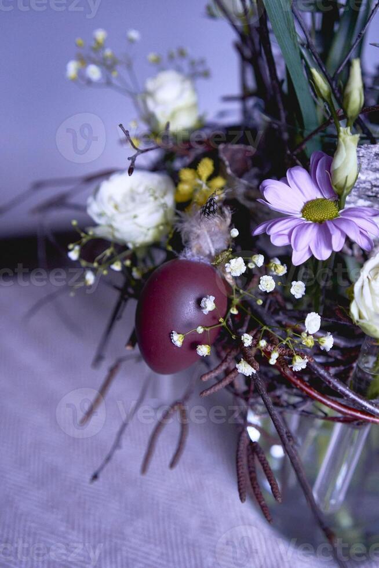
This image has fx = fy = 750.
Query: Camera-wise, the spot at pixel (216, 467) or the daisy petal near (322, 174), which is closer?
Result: the daisy petal near (322, 174)
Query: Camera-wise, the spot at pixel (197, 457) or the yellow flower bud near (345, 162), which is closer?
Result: the yellow flower bud near (345, 162)
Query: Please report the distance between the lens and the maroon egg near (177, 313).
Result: 14.2 inches
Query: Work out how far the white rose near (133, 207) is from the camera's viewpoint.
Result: 16.2 inches
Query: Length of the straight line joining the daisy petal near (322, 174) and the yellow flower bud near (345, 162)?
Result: 1.0 inches
